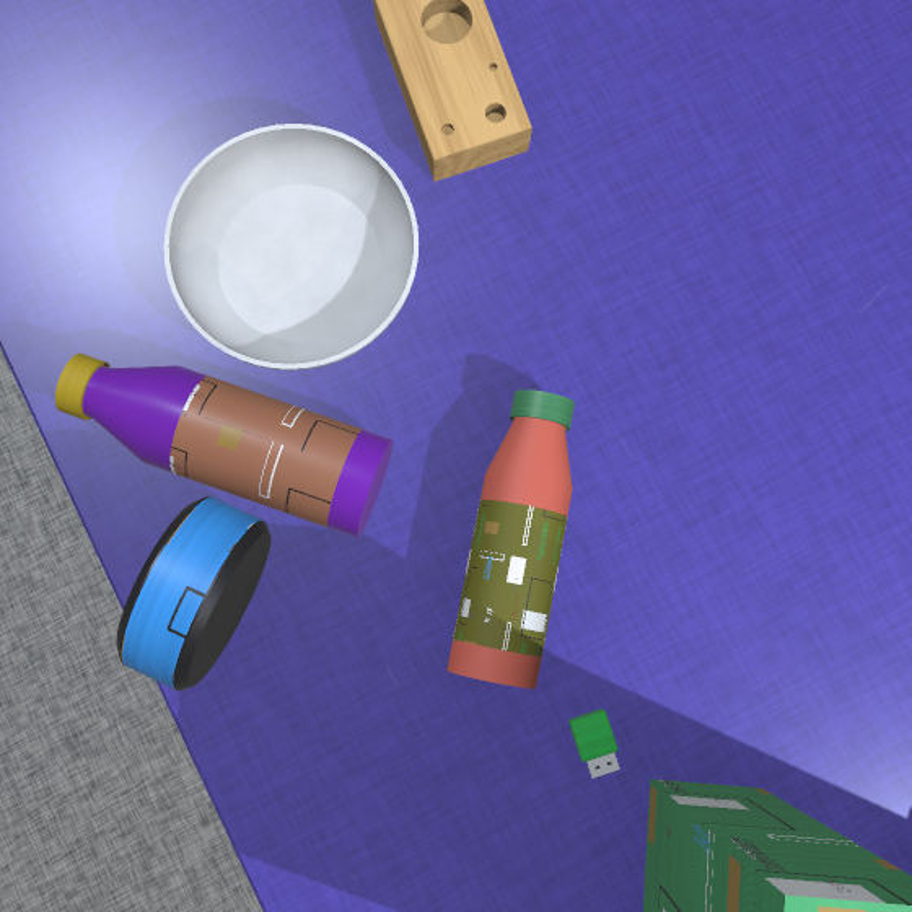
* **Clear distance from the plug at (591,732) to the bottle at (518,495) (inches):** 1.0
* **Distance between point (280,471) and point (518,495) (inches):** 4.4
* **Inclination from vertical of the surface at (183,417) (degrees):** 89
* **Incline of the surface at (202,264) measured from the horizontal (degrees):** 41
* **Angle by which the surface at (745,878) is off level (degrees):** 90
